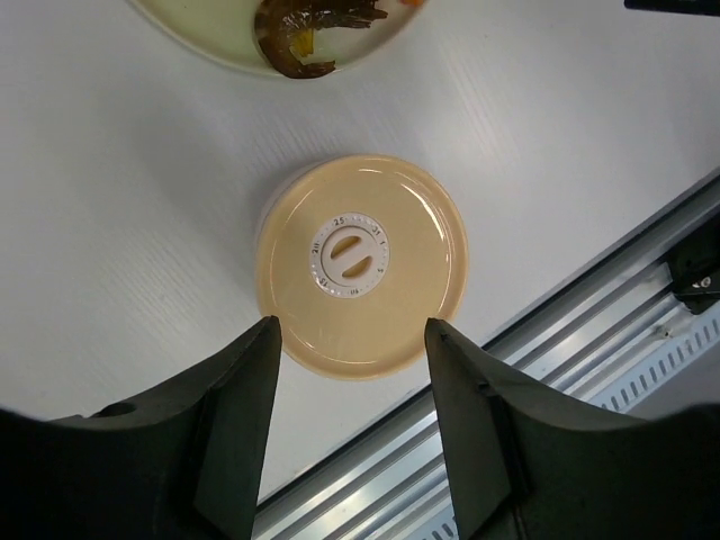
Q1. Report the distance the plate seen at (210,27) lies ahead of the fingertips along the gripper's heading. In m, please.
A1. 0.172 meters

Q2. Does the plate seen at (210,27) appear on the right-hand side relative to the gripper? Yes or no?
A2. no

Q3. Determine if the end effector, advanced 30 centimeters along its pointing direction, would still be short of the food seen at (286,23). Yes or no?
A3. no

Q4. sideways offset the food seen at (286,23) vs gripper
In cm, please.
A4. 4.0 centimeters to the left

